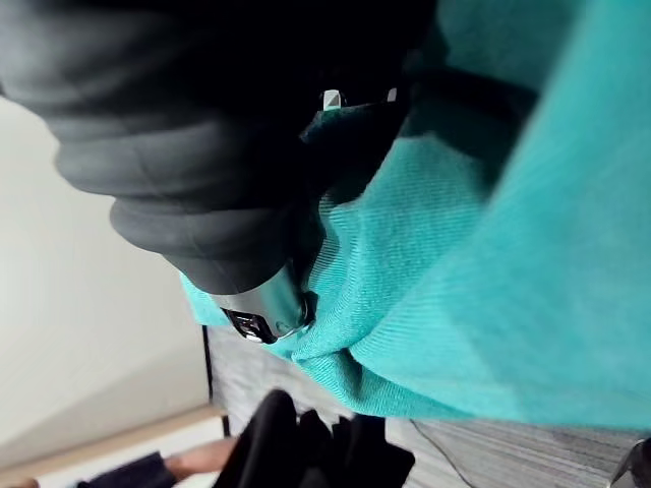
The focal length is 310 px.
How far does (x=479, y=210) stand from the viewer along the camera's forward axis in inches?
3.04

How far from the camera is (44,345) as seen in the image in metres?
1.313

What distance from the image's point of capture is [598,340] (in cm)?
6.8

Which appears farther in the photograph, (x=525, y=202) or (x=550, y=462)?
(x=550, y=462)

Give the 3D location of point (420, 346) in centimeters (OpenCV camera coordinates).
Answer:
(2.9, 2.5, 8.5)

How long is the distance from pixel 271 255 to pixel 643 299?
0.266 feet

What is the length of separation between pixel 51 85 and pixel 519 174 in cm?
8.6

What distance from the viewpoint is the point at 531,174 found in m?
0.065

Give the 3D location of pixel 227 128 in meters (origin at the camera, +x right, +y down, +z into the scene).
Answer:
(-0.017, -0.024, 0.059)

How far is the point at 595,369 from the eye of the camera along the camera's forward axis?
7.2cm

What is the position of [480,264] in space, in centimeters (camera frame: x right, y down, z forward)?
(4.3, 0.2, 8.1)

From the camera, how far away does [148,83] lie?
0.058m

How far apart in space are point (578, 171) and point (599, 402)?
66mm

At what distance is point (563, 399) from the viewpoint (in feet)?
0.288

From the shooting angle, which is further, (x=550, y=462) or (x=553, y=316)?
(x=550, y=462)

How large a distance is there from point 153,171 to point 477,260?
0.261 ft

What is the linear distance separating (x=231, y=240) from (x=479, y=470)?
2.992ft

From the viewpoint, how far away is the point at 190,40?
57 mm

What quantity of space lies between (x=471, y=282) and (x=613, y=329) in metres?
0.030

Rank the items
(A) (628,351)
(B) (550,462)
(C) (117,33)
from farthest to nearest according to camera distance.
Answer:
1. (B) (550,462)
2. (A) (628,351)
3. (C) (117,33)

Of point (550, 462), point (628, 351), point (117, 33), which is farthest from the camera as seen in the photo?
point (550, 462)

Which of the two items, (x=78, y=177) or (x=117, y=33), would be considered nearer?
(x=117, y=33)

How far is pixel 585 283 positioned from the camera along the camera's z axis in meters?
0.066
